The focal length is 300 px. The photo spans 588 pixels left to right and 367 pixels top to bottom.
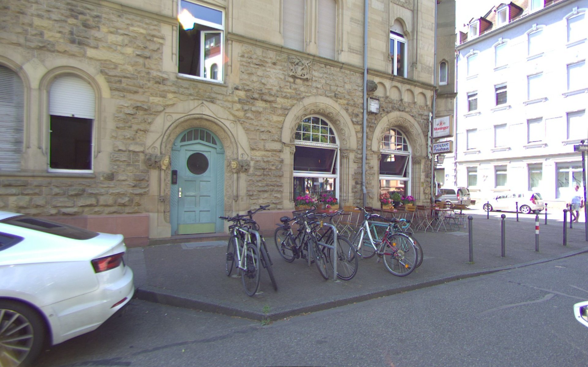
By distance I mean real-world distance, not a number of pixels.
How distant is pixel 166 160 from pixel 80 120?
230 inches

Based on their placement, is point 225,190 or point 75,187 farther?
point 225,190

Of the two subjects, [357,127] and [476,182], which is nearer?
[357,127]

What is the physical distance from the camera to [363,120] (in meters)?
10.2

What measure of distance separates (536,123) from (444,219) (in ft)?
61.4

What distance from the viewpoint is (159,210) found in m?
7.28

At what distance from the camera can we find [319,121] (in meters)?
9.54

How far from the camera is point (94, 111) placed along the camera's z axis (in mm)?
6643

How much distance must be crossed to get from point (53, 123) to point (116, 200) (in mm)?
6175

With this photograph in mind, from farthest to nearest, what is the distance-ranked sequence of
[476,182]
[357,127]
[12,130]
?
1. [476,182]
2. [357,127]
3. [12,130]

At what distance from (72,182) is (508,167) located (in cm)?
3097

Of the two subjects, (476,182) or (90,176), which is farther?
(476,182)

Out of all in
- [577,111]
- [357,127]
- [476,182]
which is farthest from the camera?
[476,182]

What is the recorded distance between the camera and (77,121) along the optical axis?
10773 mm

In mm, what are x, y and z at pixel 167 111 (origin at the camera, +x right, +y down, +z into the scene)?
(-3143, -1735, 7342)

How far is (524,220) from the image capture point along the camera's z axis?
46.0ft

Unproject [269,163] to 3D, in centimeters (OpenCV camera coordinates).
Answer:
(-76, -60, 858)

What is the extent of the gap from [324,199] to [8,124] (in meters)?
7.84

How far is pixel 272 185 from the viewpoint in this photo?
8634 millimetres

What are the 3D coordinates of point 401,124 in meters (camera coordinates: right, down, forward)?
(3.90, -2.21, 11.22)

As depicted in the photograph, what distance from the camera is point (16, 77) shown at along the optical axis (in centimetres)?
614

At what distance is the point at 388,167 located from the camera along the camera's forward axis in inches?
549

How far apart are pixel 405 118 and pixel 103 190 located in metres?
9.85
